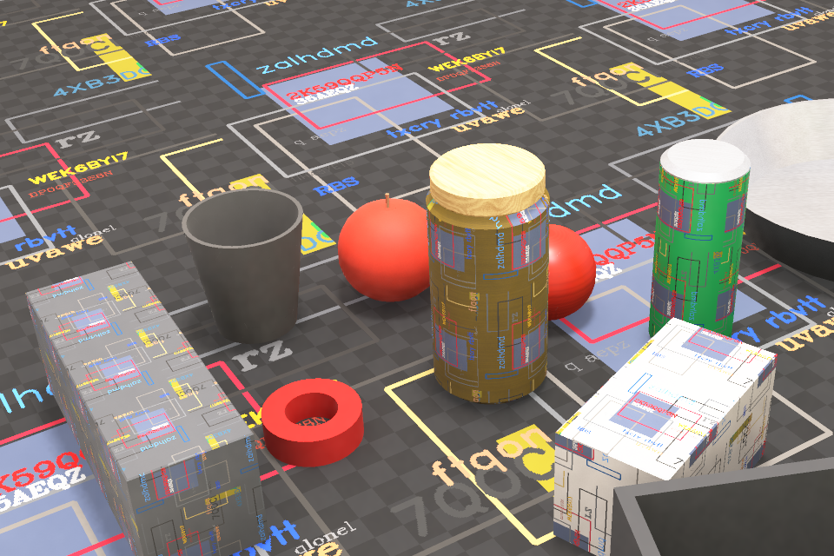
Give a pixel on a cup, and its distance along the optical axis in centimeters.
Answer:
(252, 272), 78.7 centimeters

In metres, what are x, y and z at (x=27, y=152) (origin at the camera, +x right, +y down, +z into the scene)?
(-0.344, -0.111, 1.090)

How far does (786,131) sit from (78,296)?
0.577 metres

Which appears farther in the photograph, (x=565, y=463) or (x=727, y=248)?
(x=727, y=248)

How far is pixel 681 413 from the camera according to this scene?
0.633m

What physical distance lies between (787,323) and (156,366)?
414 millimetres

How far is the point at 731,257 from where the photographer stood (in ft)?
2.467

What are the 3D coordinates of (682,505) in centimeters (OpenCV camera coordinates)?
(12.6, 10.8, 58.7)

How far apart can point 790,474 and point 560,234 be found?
0.881ft

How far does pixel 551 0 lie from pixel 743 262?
558mm

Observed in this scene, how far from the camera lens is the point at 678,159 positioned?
73.6 centimetres

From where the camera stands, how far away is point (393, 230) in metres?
0.822

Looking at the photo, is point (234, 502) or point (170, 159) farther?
point (170, 159)

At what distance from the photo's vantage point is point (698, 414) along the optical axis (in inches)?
24.84

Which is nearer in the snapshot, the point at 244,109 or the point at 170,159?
the point at 170,159

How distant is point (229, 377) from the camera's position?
2.614 ft

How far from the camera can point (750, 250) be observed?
89.8 centimetres

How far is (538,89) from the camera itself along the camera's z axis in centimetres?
115.3
